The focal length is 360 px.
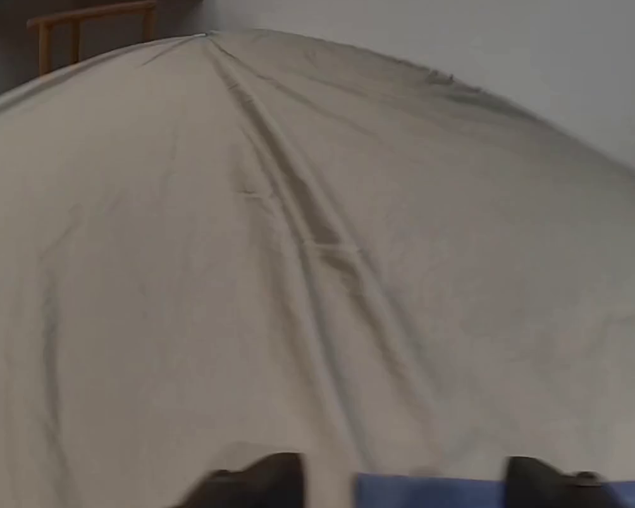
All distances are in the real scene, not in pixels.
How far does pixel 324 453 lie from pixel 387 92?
0.706m

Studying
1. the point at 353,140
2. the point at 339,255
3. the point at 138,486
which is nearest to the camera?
the point at 138,486

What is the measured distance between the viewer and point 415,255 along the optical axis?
0.272 metres

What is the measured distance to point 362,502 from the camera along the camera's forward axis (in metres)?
0.130

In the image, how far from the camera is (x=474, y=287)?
253 mm

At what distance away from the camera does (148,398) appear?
0.158m

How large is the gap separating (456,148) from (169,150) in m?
0.388

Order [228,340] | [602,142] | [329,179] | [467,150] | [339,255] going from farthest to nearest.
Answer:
[602,142] → [467,150] → [329,179] → [339,255] → [228,340]

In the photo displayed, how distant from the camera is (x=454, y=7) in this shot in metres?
0.942

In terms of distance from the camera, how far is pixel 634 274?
0.323 metres

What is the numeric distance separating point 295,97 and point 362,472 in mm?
537

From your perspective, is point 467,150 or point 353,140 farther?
point 467,150

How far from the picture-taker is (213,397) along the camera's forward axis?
163mm

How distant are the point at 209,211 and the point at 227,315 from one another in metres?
0.105

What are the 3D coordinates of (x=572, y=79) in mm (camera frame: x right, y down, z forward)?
(777, -612, 888)

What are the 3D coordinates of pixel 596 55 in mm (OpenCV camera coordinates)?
(832, -692, 808)

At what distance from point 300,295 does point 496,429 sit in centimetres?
13.9

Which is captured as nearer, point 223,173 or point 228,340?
point 228,340

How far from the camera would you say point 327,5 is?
1.097 metres

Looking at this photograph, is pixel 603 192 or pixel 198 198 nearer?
pixel 198 198

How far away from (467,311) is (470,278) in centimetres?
4.0

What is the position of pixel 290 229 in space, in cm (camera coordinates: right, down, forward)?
(-2.0, -1.8, 26.9)

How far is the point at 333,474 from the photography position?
0.138m
